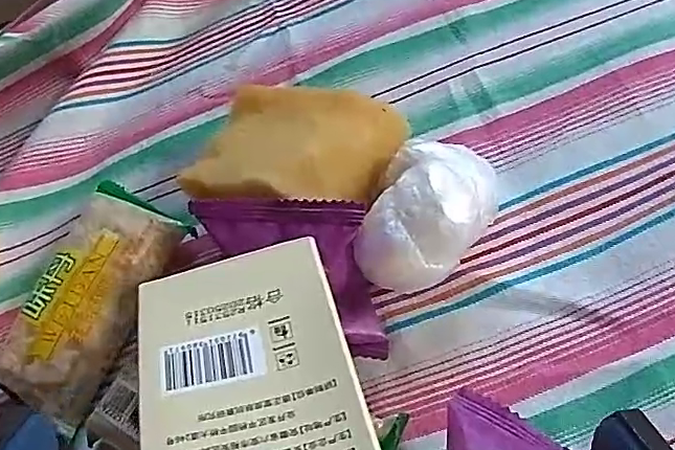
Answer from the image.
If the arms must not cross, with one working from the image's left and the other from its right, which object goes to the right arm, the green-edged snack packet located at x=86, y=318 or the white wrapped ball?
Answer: The white wrapped ball.
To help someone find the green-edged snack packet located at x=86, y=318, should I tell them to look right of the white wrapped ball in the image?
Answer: No.
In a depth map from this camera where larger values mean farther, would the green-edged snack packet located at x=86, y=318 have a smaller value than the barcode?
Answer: No.
